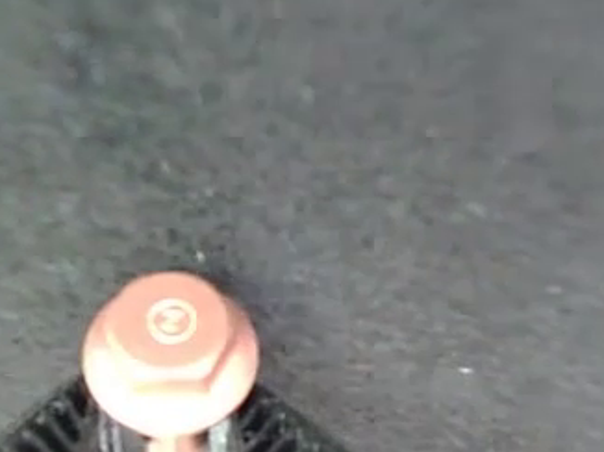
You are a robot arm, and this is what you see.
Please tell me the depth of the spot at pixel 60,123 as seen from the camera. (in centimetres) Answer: approximately 9.5 cm
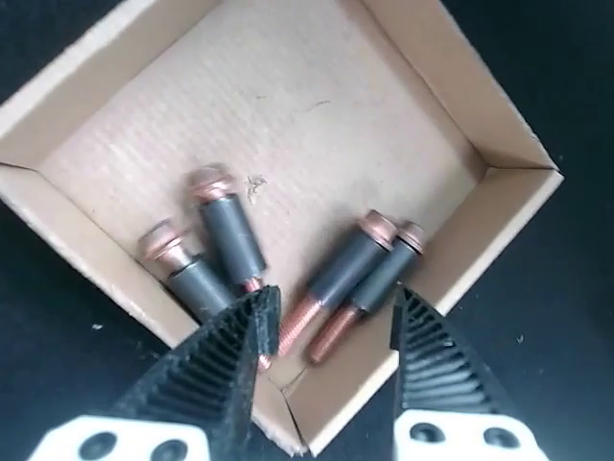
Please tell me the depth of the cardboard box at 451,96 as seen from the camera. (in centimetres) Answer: approximately 19.6 cm
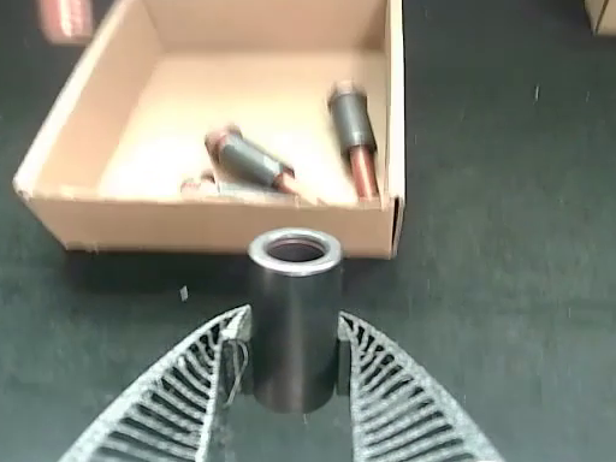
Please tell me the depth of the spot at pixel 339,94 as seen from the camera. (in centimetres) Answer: approximately 28.3 cm
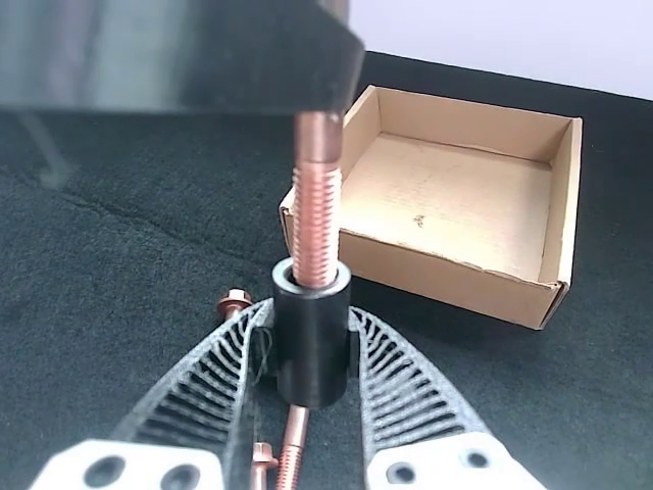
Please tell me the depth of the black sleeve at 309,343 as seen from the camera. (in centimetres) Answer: approximately 11.6 cm
